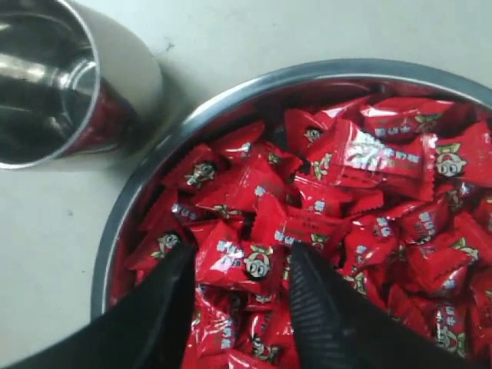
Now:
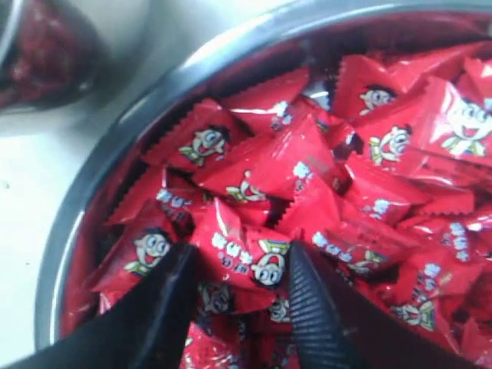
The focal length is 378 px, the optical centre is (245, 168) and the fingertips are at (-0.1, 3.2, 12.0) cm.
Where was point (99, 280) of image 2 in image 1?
[134, 263]
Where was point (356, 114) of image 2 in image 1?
[304, 147]
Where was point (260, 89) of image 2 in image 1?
[235, 135]
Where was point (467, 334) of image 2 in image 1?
[392, 296]
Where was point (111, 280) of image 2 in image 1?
[142, 263]
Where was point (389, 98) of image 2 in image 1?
[319, 134]
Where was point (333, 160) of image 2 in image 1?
[283, 181]
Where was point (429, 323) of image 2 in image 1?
[362, 288]
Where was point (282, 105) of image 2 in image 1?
[248, 146]
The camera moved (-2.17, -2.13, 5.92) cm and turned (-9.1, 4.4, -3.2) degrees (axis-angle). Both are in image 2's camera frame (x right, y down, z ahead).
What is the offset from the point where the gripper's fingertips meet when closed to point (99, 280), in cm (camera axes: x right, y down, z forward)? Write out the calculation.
Match in image 1: (134, 263)
Lens distortion: small
With the camera's turn undone = (134, 263) rotated by (9.1, -4.4, 3.2) degrees = (101, 196)
Parallax in y = 196 - 280 = -84 px
Pixels from centre = 196 - 168 = 28 px
Depth = (focal length · move down - pixels from centre · move ahead) / parallax = (378 · (-2.13) - 28 · 5.92) / (-84) = (-805.14 - 165.76) / (-84) = -970.9 / (-84) = 11.6 cm
Right of the camera = (x - centre x) · depth / focal length = (99 - 245) · 11.6 / 378 = -4.5 cm
Down from the camera = (y - centre y) · depth / focal length = (280 - 168) · 11.6 / 378 = 3.4 cm
From the fingertips = (right, down, depth) - fingertips = (-4.5, 3.4, 11.6) - (-0.1, 3.2, 12.0) = (-4.4, 0.2, -0.4) cm
Between the fingers? maybe
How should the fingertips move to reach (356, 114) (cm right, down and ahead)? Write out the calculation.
Match in image 1: (304, 147)
Lens distortion: small
With the camera's turn undone = (304, 147) rotated by (9.1, -4.4, 3.2) degrees = (278, 89)
Parallax in x = 278 - 356 = -78 px
Pixels from centre = 278 - 245 = 33 px
Depth = (focal length · move right - pixels from centre · move ahead) / parallax = (378 · (-2.17) - 33 · 5.92) / (-78) = (-820.26 - 195.36) / (-78) = -1015.62 / (-78) = 13.0 cm
Right of the camera = (x - centre x) · depth / focal length = (356 - 245) · 13.0 / 378 = 3.8 cm
Down from the camera = (y - centre y) · depth / focal length = (114 - 168) · 13.0 / 378 = -1.9 cm
From the fingertips = (right, down, depth) - fingertips = (3.8, -1.9, 13.0) - (-0.1, 3.2, 12.0) = (3.9, -5.1, 1.0) cm
Between the fingers? no
